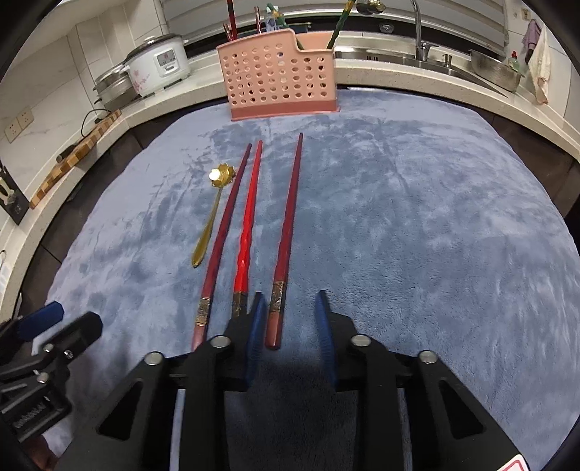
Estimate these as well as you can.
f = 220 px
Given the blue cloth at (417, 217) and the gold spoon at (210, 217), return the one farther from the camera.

The gold spoon, by depth.

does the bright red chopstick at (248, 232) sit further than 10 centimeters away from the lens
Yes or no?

yes

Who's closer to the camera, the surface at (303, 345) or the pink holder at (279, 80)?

Looks like the surface at (303, 345).

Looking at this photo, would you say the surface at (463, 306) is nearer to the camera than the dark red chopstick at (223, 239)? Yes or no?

yes

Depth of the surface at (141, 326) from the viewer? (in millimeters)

I'd say 133 millimeters.

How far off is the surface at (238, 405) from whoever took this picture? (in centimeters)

Roughly 9.9 centimeters.

